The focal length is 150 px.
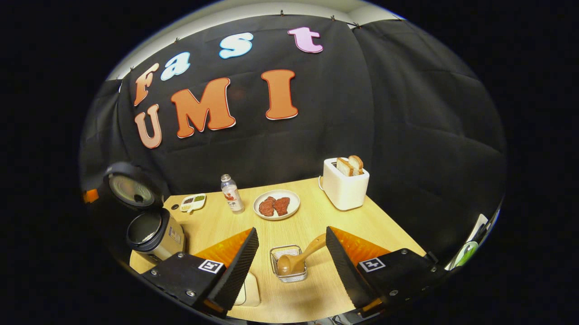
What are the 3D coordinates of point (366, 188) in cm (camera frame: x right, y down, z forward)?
(27.6, 9.3, 47.1)

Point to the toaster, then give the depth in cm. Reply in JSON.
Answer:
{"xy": [344, 182], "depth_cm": 45.9}

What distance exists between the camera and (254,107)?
2.081ft

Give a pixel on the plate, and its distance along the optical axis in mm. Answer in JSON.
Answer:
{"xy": [276, 203], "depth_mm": 586}

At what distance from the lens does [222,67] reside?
1.667 feet

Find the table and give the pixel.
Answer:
(312, 293)

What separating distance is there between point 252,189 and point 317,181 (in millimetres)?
350

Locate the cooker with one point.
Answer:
(153, 234)

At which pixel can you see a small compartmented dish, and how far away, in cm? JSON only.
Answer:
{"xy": [193, 202], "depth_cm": 62.7}

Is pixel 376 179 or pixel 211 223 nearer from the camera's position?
pixel 211 223

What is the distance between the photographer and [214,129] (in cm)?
64.5

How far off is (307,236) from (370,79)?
39.54 inches

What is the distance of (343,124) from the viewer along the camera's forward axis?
740 millimetres

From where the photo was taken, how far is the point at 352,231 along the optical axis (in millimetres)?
398

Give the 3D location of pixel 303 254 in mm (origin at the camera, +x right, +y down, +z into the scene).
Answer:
(28, 204, 241)

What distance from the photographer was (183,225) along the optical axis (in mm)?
474

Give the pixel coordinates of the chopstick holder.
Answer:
(291,277)

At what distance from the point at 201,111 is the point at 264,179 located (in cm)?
54.9

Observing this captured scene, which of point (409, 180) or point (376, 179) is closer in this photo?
point (409, 180)

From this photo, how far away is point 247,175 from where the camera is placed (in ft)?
2.559

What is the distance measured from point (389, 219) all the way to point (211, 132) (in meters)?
0.905

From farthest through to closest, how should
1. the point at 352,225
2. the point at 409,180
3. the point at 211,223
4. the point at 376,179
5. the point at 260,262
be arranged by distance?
the point at 376,179 > the point at 409,180 > the point at 211,223 > the point at 352,225 > the point at 260,262

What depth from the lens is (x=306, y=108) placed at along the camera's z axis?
675mm
